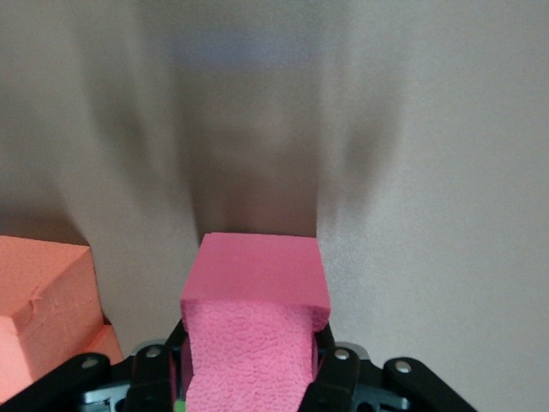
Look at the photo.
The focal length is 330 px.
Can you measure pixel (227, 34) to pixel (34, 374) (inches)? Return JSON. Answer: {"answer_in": 7.4}
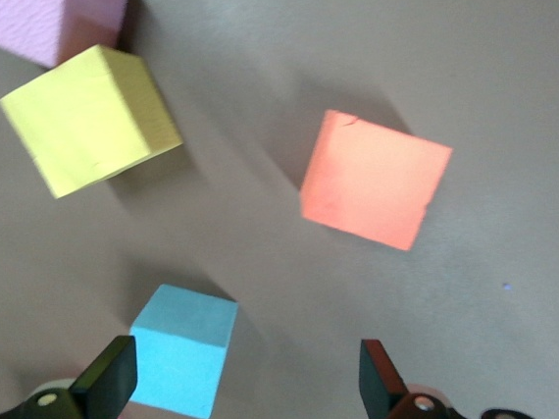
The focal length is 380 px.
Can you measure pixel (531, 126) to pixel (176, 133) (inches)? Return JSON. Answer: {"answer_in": 9.2}
